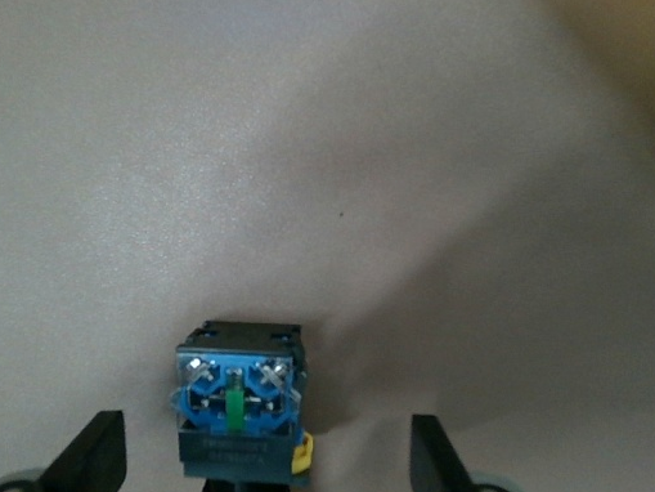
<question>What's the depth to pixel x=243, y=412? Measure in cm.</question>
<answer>14.1 centimetres</answer>
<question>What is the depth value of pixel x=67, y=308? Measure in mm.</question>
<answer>169 millimetres</answer>
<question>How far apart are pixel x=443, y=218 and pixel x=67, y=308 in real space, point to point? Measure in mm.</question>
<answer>130 millimetres</answer>
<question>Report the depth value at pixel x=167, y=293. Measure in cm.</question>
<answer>16.6 centimetres</answer>
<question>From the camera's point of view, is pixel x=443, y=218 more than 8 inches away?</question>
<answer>no</answer>
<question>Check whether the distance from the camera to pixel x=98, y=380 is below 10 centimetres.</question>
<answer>no</answer>
